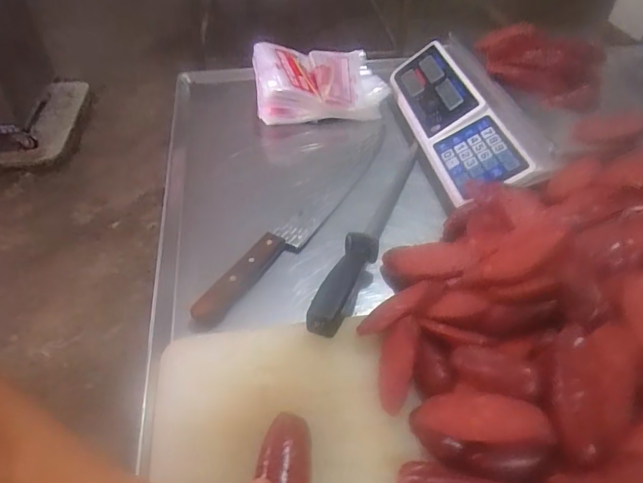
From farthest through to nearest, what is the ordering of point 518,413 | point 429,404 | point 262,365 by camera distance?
point 262,365, point 429,404, point 518,413

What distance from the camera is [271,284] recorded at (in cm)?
49.9

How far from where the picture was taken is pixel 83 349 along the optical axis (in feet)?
4.663

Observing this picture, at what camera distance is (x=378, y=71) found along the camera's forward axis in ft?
2.760

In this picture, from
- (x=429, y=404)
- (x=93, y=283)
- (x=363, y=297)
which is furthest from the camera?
(x=93, y=283)

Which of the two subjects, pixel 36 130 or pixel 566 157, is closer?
pixel 566 157

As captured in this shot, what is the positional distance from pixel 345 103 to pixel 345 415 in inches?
19.44

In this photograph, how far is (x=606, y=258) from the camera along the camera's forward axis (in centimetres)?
37.5

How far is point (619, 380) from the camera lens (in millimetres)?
309

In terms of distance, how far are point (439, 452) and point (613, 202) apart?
27.2cm

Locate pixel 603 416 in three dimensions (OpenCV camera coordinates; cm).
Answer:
(18.2, 11.3, 30.4)

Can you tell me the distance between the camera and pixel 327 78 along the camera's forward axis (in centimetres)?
78.1

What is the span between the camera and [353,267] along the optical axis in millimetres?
458

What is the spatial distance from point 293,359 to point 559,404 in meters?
0.206

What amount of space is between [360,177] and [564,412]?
1.260 ft

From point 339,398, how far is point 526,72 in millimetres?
525

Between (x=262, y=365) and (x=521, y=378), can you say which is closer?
(x=521, y=378)

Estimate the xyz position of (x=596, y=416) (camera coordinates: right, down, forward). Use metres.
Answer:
(0.178, 0.114, 0.306)

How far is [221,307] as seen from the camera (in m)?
0.469

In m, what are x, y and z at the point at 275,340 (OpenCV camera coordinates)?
(-0.041, 0.088, 0.420)

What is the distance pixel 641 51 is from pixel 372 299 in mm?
994

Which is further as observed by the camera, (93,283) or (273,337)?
(93,283)

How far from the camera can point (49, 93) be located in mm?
2232
